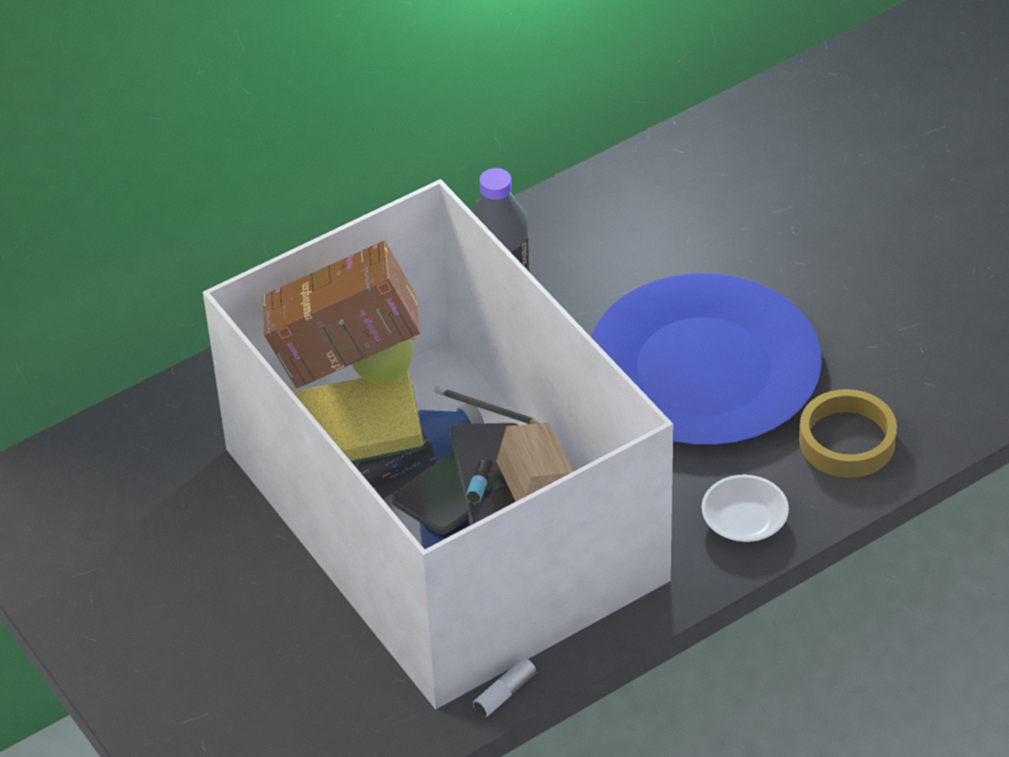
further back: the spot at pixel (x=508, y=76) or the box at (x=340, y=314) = the spot at pixel (x=508, y=76)
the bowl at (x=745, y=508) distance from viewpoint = 9.4 feet
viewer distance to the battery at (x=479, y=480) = 9.0 feet
